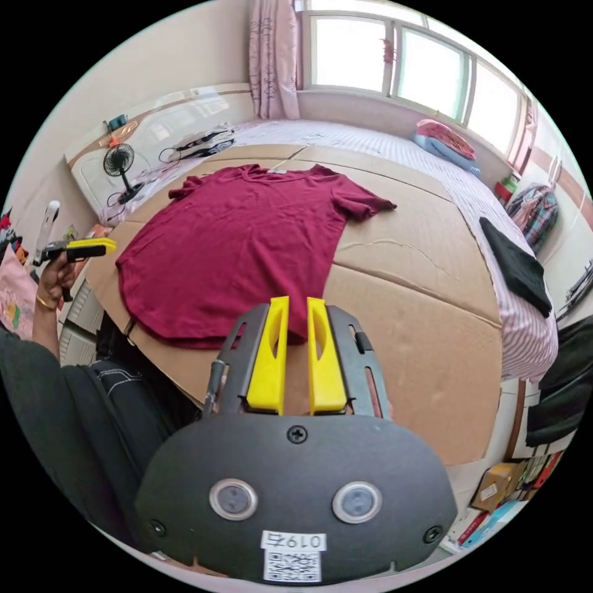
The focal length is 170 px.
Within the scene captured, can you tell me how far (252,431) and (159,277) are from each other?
362mm

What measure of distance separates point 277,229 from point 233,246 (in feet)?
0.295

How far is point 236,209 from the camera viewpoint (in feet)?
1.187

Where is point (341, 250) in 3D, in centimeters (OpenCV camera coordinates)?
(7.6, -8.5, 29.1)

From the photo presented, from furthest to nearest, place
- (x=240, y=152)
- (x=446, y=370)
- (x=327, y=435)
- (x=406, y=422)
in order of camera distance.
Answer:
(x=240, y=152)
(x=446, y=370)
(x=406, y=422)
(x=327, y=435)

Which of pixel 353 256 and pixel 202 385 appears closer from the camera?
pixel 202 385

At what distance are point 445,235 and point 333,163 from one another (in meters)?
0.482

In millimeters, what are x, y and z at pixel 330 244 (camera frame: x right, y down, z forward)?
(58, -95, 291)

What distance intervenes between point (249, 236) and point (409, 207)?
0.425m

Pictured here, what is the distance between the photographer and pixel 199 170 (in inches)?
23.72

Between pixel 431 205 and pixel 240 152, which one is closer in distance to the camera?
pixel 431 205

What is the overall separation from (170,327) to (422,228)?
55.6 cm

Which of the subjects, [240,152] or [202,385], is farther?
[240,152]

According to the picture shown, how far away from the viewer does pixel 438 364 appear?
190mm

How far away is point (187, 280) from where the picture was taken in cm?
27.0

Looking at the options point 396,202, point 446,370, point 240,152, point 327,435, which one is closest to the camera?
point 327,435

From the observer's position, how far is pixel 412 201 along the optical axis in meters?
0.404

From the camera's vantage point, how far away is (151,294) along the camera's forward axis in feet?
0.852

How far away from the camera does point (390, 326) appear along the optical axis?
0.727ft

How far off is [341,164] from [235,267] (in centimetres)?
59.9

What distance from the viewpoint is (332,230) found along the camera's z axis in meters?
0.310

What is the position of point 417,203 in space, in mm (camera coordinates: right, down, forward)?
(359, -286, 400)

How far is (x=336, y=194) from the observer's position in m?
0.376
